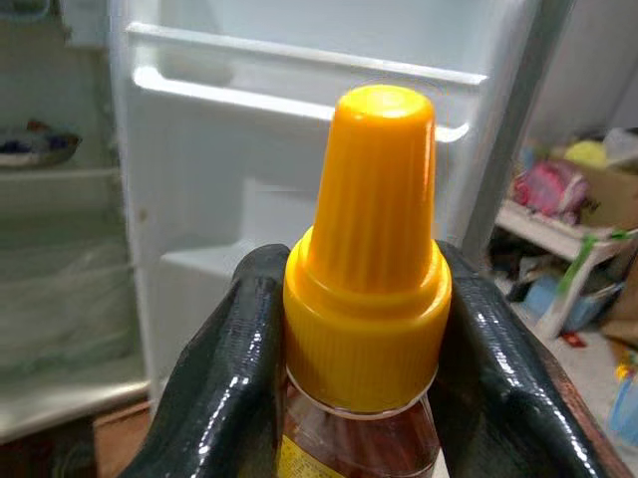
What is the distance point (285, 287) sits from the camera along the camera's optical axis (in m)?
0.070

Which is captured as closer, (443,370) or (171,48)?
(443,370)

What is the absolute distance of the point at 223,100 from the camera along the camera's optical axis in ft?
1.437

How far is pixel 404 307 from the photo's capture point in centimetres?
6.2

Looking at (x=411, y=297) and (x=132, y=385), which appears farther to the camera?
(x=132, y=385)

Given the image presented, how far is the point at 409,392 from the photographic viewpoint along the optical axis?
70mm

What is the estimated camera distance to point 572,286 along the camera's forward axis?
1.269 metres

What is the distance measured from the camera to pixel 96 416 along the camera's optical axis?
0.742 metres

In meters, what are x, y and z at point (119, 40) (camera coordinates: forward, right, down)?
(0.422, -0.209, -0.204)

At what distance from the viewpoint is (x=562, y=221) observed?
1.292 m

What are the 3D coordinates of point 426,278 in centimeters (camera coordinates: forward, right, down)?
(6.5, 1.8, 0.7)

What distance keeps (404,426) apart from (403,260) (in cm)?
3.5

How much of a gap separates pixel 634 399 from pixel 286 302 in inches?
53.41

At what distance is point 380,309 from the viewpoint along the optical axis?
0.062 metres

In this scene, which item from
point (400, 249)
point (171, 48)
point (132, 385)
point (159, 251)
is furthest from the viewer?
point (132, 385)

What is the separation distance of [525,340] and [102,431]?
85.3 centimetres

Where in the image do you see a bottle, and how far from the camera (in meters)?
(364, 268), 0.060 meters

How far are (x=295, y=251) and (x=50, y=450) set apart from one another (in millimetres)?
1064
